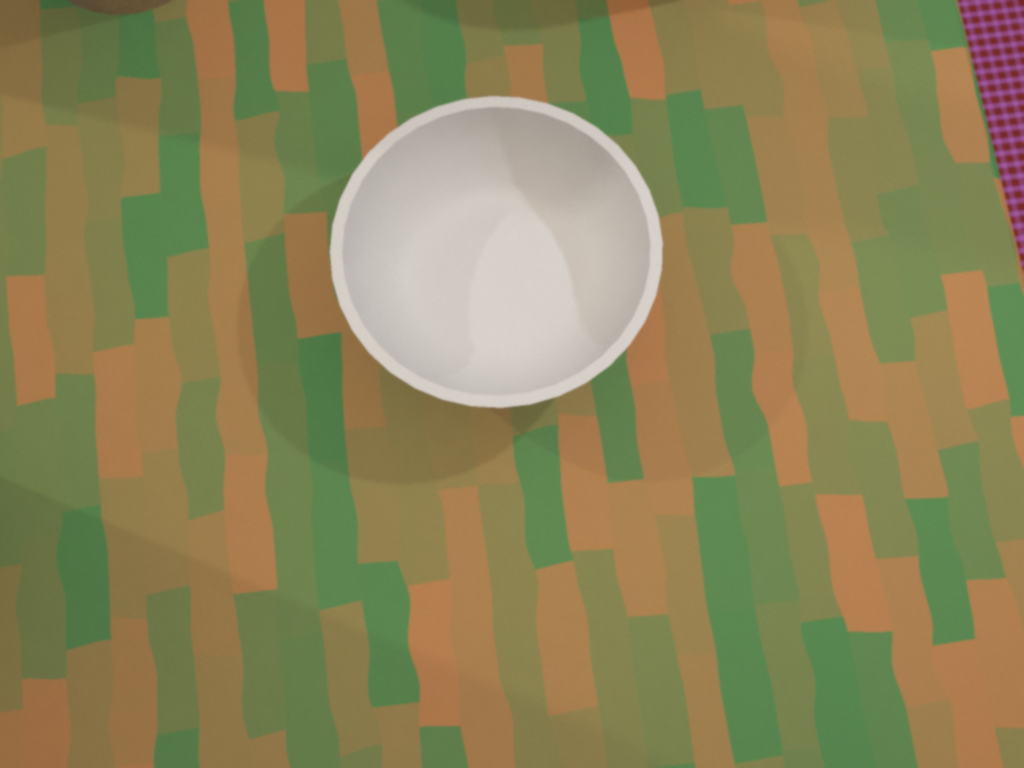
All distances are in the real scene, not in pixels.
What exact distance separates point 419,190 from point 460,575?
0.336ft

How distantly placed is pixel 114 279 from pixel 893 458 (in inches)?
8.33

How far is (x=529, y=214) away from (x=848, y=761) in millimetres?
162

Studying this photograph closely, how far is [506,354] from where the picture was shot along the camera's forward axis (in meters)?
0.372

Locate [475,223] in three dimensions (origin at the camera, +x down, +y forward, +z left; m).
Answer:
(-0.043, 0.383, 0.010)

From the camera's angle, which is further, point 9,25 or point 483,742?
point 9,25

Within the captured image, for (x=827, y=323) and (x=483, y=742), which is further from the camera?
(x=827, y=323)

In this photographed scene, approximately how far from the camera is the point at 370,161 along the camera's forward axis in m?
0.365

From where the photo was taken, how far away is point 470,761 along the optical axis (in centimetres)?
34.8

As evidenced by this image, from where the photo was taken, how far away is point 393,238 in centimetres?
37.7

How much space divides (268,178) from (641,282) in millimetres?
109

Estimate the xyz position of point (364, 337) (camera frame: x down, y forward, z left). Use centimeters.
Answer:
(-1.2, 35.2, 3.6)

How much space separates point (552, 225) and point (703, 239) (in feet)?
0.135

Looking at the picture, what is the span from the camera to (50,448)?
0.370m

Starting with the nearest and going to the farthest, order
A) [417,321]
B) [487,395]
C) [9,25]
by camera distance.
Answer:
[487,395]
[417,321]
[9,25]

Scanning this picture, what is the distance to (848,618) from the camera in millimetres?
358

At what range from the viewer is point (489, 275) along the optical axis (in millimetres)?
379

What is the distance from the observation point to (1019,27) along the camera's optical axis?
1.194 metres

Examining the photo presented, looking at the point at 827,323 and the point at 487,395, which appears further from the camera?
the point at 827,323

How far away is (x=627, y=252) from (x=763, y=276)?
0.133 ft

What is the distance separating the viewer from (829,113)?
396mm

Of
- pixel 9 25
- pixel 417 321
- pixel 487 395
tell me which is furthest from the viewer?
pixel 9 25

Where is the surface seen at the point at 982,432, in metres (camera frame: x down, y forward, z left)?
(0.013, 0.371, -0.123)
